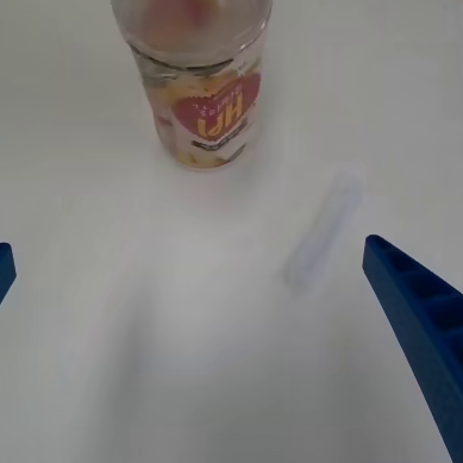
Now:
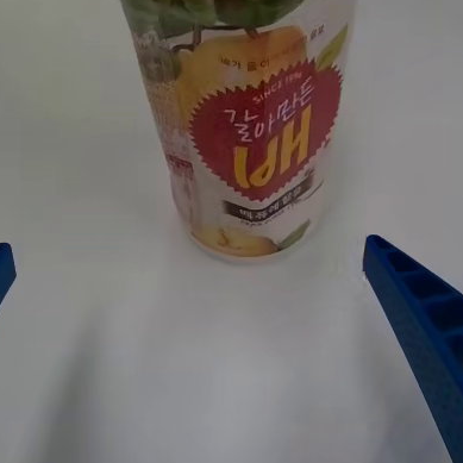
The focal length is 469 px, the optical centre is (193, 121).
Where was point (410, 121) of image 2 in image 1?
[321, 65]
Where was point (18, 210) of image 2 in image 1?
[45, 138]
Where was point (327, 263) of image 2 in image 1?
[258, 168]
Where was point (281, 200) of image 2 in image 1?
[227, 137]
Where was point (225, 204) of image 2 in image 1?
[192, 142]
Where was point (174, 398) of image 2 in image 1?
[165, 251]
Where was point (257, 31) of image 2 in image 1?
[209, 76]
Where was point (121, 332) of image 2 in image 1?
[129, 216]
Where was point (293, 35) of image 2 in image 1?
[229, 71]
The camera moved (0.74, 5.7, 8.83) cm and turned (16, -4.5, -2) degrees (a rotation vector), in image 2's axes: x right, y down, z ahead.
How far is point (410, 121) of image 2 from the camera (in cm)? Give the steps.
Match in image 1: (321, 65)
Lens distortion: small
Without the rotation = (321, 65) rotated by (-16, 4.5, 2) degrees = (362, 203)
Shift in y = 203 − 121 = 82 px
Pixels from centre = 203 − 121 = 82 px
Depth = (focal length × move down − pixels from centre × move ahead) / shift = (469 × 5.7 − 82 × 8.83) / 82 = (2673.3 − 724.06) / 82 = 1949.24 / 82 = 23.8 cm
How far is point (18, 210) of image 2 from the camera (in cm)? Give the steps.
Match in image 1: (45, 138)
Lens distortion: small
Without the rotation = (45, 138) rotated by (-16, 4.5, 2) degrees = (76, 267)
Shift in x = 76 − 18 = 58 px
Pixels from centre = 76 − 193 = -117 px
Depth = (focal length × move right − pixels from centre × move ahead) / shift = (469 × 0.74 − (-117) × 8.83) / 58 = (347.06 − (-1033.11)) / 58 = 1380.17 / 58 = 23.8 cm
